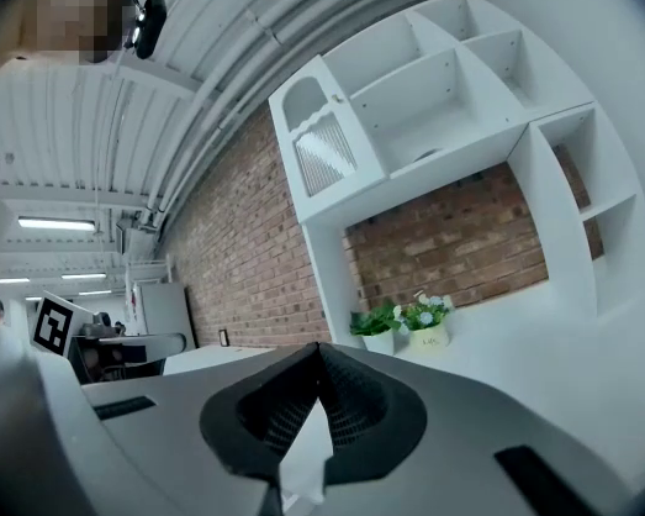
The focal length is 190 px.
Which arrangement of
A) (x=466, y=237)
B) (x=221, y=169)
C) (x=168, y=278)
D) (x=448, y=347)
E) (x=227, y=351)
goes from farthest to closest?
(x=168, y=278) > (x=221, y=169) > (x=227, y=351) > (x=466, y=237) > (x=448, y=347)

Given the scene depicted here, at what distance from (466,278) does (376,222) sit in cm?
41.8

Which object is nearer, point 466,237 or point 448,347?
point 448,347

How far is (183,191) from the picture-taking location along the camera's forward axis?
6.447ft

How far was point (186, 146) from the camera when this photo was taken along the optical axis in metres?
1.42

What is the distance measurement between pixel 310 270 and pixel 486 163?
0.87 metres

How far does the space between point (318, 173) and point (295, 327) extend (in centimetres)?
83.2

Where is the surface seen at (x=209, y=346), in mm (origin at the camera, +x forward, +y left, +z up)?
(1583, 1122, -878)

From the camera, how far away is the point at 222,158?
147.9cm

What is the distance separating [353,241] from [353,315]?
33.5 cm

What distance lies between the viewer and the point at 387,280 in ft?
2.46

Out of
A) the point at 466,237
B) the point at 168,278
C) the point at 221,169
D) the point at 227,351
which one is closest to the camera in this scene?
the point at 466,237

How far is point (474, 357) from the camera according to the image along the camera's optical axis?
1.221 ft

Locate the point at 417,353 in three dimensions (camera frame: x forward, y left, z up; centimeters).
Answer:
(51.7, -30.0, -30.4)

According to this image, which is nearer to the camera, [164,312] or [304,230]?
[304,230]

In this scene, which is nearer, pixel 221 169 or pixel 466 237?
pixel 466 237

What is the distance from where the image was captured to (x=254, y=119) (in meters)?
1.23

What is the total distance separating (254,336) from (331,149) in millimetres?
1253

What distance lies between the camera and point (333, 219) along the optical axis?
25.08 inches

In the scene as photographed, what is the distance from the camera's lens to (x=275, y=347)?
1.13m

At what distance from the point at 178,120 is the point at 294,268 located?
1.90 metres

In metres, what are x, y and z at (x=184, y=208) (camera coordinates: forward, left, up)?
(2.021, 1.767, 0.636)

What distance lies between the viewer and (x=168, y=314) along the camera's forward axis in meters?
1.65
